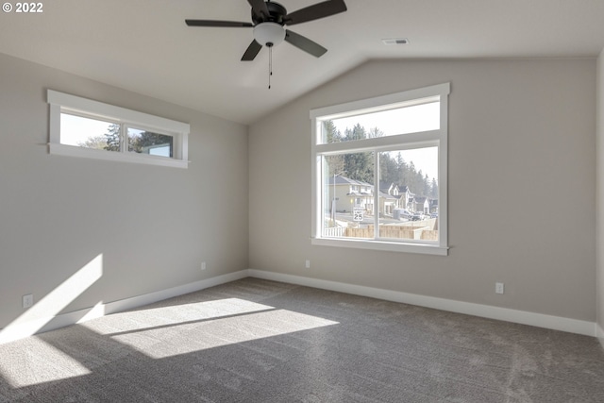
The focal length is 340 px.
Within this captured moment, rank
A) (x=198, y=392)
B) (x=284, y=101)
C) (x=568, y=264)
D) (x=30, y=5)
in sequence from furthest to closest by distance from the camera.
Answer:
(x=284, y=101) > (x=568, y=264) > (x=30, y=5) > (x=198, y=392)

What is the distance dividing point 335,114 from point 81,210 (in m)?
3.51

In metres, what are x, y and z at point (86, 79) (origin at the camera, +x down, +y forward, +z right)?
(-1.37, 3.80, -2.42)

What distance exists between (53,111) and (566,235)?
17.9 ft

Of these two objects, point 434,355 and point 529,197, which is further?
point 529,197

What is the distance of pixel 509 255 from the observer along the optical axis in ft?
12.3

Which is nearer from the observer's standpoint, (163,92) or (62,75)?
(62,75)

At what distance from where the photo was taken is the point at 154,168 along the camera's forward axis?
14.8ft

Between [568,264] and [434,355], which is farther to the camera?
[568,264]

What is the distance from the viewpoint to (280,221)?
561cm

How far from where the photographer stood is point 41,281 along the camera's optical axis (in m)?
3.43

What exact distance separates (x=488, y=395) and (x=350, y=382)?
3.07ft

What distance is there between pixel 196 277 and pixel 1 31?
3.54 m

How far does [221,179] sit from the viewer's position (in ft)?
18.0

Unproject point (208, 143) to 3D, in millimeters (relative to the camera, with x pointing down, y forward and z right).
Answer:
(-897, 5270, -1462)

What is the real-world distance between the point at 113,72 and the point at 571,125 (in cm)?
491

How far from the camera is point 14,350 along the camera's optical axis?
2.99m

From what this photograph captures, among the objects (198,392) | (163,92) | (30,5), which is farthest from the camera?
(163,92)

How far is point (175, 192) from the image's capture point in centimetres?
476

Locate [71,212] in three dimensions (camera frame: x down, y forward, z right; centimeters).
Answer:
(12, 365, -249)

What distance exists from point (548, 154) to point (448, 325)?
6.83 ft

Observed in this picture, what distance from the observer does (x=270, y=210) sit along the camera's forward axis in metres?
5.74

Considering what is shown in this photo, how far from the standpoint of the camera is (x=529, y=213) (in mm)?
3633
